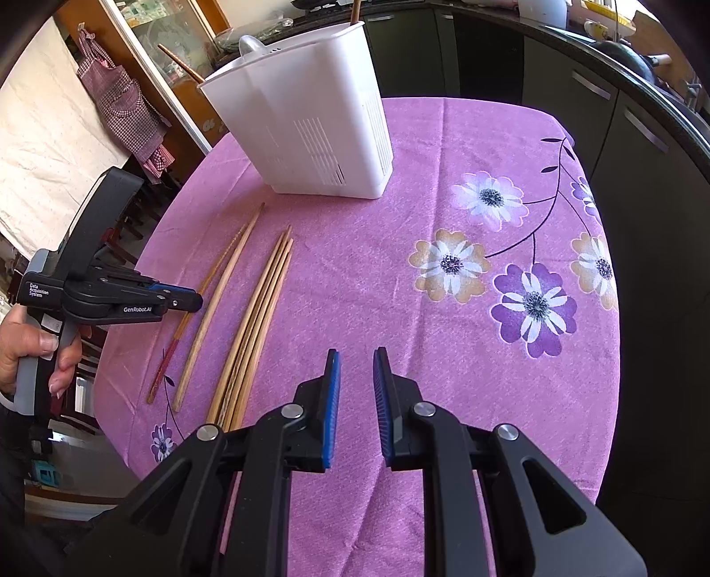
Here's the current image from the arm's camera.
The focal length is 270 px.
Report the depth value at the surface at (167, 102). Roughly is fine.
76 centimeters

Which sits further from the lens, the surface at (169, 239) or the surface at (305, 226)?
The surface at (169, 239)

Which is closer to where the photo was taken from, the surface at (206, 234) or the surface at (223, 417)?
The surface at (223, 417)

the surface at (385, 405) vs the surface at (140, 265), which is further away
The surface at (140, 265)

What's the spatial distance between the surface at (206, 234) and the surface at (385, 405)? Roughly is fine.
31 centimeters

